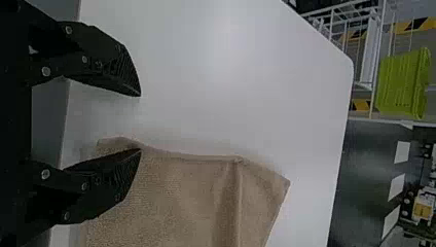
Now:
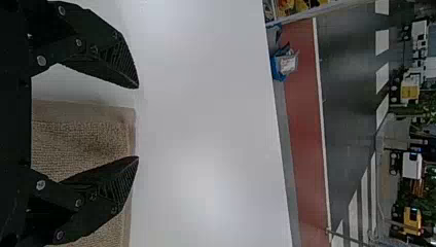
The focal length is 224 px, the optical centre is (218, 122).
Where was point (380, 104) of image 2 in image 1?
[390, 213]
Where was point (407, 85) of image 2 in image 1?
[421, 203]
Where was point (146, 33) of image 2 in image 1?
[296, 139]
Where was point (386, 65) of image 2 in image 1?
[402, 175]
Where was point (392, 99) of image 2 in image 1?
[403, 212]
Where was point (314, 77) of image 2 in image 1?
hidden
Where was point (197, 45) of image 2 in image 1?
[312, 149]
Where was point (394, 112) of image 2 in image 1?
[403, 227]
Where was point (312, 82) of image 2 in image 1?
hidden
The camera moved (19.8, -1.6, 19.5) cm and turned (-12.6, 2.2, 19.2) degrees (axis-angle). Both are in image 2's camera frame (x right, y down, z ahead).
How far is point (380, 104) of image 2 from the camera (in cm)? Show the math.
In image 1: (390, 213)
Lens distortion: small
Without the rotation = (390, 213) rotated by (12.6, -2.2, -19.2) degrees = (382, 104)
Disparity in x = 382 - 380 = 2 px, too small to triangulate
Estimated depth ≈ 585.5 cm
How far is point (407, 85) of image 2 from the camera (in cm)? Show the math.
In image 1: (421, 203)
Lens distortion: small
Without the rotation = (421, 203) rotated by (12.6, -2.2, -19.2) degrees = (409, 85)
Disparity in x = 409 - 407 = 2 px, too small to triangulate
Estimated depth ≈ 666.7 cm
